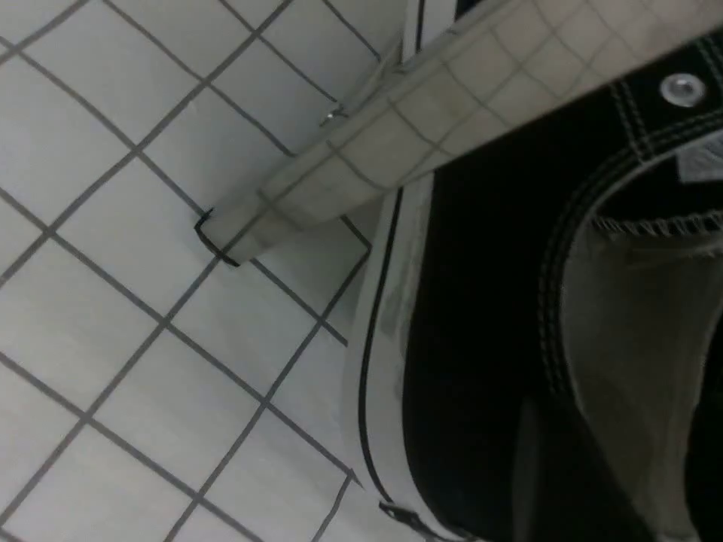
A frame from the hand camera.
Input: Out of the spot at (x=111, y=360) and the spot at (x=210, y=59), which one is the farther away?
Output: The spot at (x=210, y=59).
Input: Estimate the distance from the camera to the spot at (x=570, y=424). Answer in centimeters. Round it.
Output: 10 cm.
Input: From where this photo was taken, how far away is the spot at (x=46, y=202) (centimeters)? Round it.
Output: 23 cm.
